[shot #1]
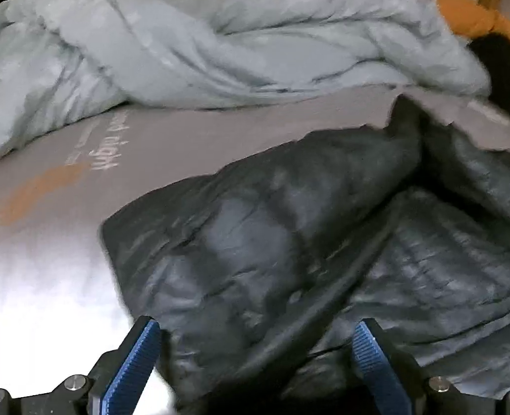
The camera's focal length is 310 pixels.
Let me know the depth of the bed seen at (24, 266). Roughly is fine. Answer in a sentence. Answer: It's 9 inches away.
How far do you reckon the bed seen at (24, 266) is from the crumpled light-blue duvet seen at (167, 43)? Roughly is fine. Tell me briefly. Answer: Just about 14 inches.
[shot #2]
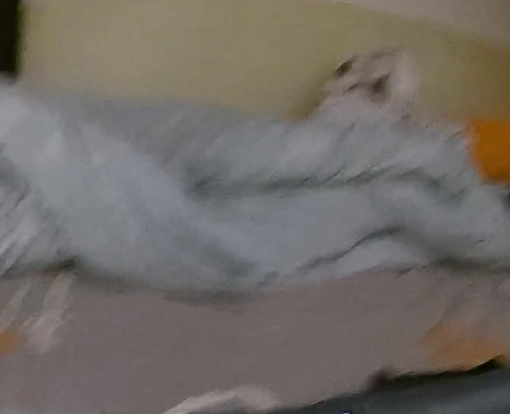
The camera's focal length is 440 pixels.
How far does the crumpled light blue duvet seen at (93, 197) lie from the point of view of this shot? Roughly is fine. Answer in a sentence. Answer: The camera is 21 inches from the crumpled light blue duvet seen at (93, 197).
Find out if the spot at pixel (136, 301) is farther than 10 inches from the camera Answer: Yes.
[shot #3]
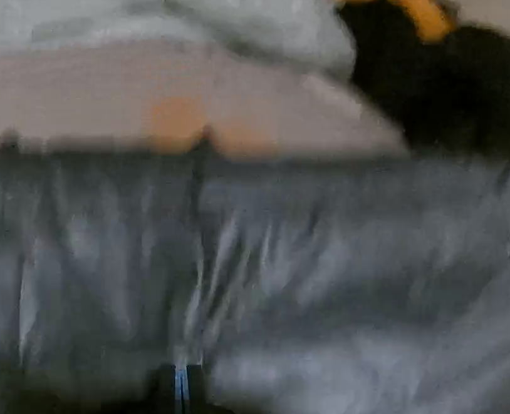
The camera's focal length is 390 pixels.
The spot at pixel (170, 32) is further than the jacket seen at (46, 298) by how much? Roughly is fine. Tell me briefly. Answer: 17 inches more distance.
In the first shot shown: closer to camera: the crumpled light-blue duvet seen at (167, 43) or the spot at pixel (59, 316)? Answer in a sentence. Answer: The spot at pixel (59, 316) is nearer.
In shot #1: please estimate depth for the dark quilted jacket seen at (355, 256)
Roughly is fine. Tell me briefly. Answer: Looks like 7 inches.
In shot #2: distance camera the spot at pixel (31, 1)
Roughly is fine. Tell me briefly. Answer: Somewhere near 34 inches.
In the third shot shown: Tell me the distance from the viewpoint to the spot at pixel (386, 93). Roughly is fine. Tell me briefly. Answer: Roughly 23 inches.
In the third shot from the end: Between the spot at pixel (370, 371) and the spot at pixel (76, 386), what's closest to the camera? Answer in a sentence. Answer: That's the spot at pixel (76, 386).
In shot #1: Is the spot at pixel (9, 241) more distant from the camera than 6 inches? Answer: Yes.
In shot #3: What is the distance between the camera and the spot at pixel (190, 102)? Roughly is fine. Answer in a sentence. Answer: It's about 16 inches away.
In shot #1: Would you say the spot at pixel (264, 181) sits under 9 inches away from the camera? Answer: Yes.
